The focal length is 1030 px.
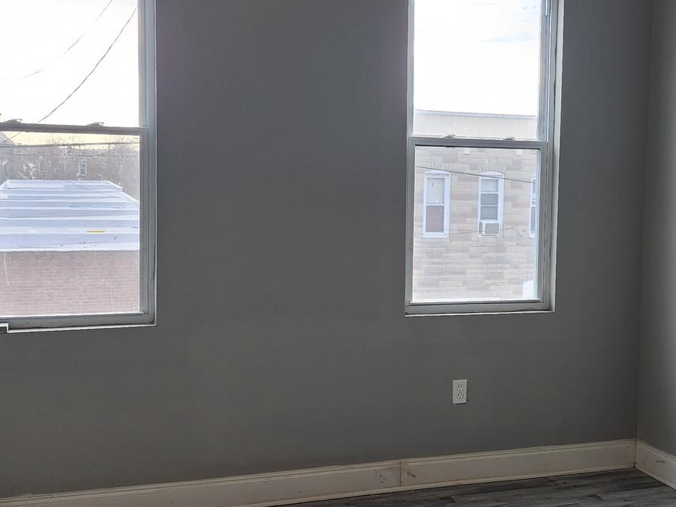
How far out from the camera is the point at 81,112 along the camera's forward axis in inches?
167

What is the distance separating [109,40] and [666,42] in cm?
243

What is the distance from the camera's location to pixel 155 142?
426 centimetres

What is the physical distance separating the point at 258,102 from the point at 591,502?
2221mm

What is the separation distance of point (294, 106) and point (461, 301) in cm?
116

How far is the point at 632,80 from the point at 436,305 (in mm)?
1429

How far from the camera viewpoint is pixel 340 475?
453 centimetres

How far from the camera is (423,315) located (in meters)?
4.62

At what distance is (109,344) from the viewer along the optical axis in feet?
14.1

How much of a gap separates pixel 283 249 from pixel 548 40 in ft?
5.15

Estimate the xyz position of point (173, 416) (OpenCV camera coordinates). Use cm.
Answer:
(-65, 67, 437)

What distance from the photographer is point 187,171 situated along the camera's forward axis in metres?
4.30

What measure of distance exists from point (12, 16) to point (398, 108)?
154cm

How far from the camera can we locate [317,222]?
4463 mm

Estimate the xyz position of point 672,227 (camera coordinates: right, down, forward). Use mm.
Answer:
(1542, -119, 4567)

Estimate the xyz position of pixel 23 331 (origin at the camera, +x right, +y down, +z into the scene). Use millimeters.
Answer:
(-1186, 301, 4223)

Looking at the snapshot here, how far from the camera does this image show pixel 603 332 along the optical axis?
481 centimetres

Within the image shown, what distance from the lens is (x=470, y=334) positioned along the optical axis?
15.3 feet
